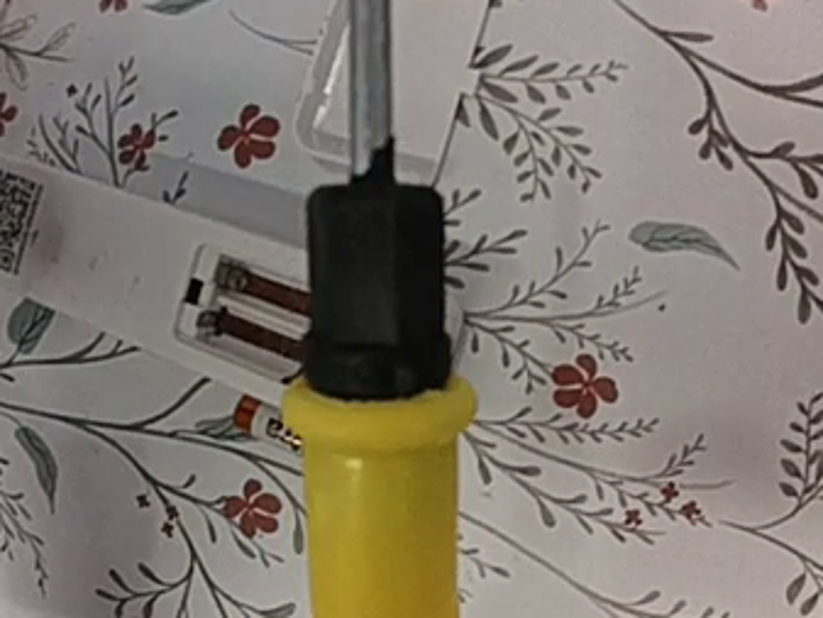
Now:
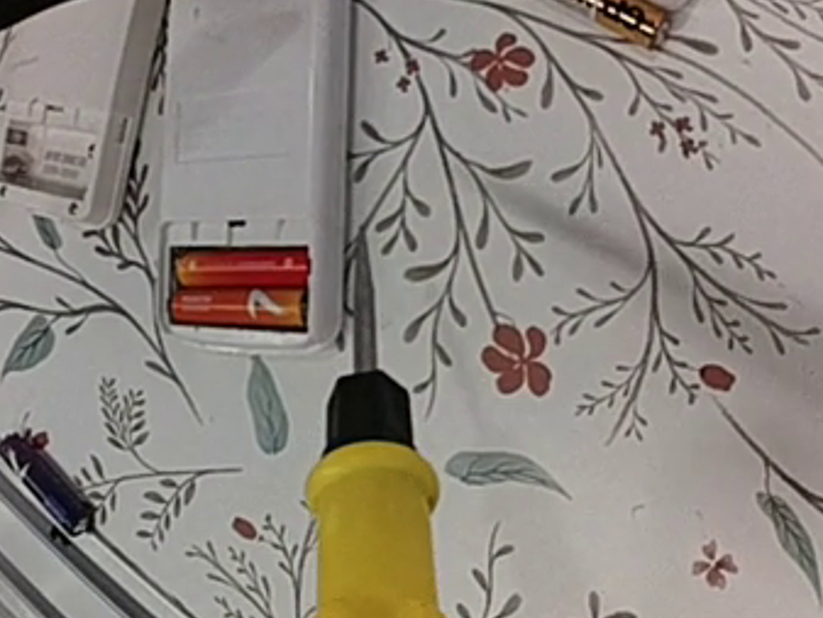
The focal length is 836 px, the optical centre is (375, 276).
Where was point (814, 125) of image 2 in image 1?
[562, 550]
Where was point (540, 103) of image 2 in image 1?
[294, 549]
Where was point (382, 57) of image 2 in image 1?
[143, 502]
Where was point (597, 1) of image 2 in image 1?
hidden
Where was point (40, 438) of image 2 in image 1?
out of view
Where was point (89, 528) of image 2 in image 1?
out of view
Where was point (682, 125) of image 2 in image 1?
hidden
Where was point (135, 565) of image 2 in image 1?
out of view
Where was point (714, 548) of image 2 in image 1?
out of view
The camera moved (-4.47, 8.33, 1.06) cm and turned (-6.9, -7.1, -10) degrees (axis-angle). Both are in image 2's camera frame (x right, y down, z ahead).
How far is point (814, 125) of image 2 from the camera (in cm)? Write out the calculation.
Match in image 1: (562, 550)
Lens distortion: too large to triangulate
Estimated depth ≈ 17.0 cm
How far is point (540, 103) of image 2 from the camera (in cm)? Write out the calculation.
Match in image 1: (294, 549)
Lens distortion: too large to triangulate
Estimated depth ≈ 19.9 cm
